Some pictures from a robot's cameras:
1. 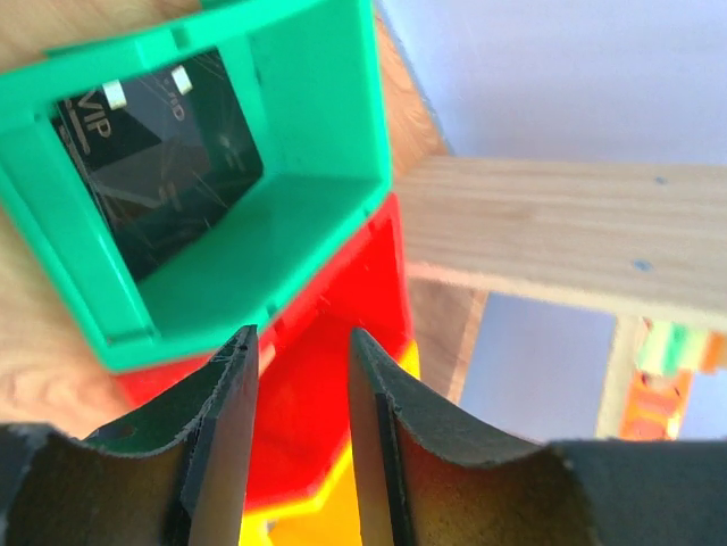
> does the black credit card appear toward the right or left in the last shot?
Left.
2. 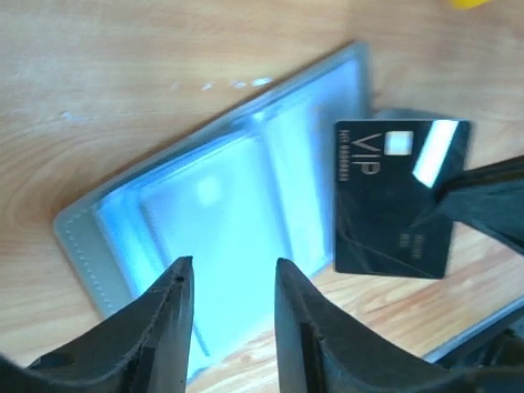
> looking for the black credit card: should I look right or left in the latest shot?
Right.
